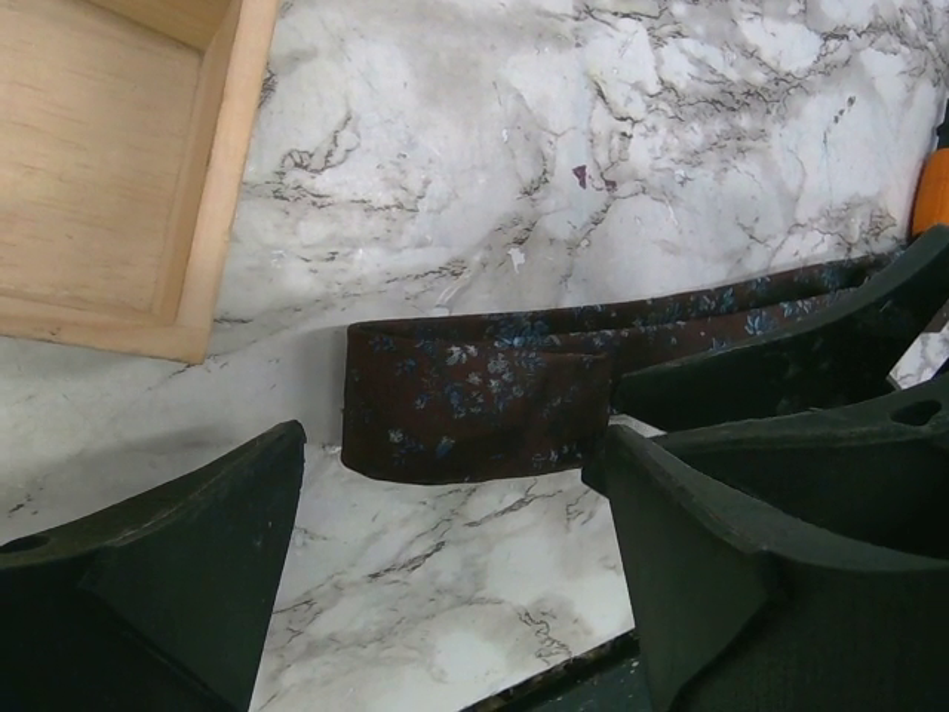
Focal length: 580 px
Input: After a 5.5 inches push forward along its pointing axis, is the end effector still shy of the wooden tray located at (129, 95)?
Output: no
Input: What is the distance that the fingertips are from the looped fabric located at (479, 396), in inches? Answer in a sentence.
Output: From the fingertips, the distance to the looped fabric comes to 0.6 inches.
Input: is the wooden tray more right than the gripper fingers
Output: no
